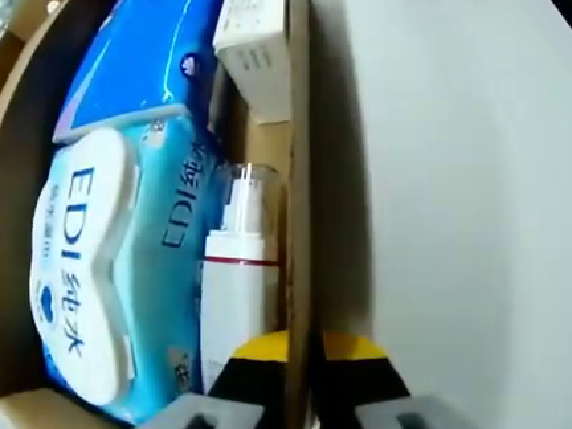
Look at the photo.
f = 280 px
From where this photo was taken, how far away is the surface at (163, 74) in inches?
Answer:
4.1
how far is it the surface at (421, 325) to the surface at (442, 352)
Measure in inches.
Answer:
0.9
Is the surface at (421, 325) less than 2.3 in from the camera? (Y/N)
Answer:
N.
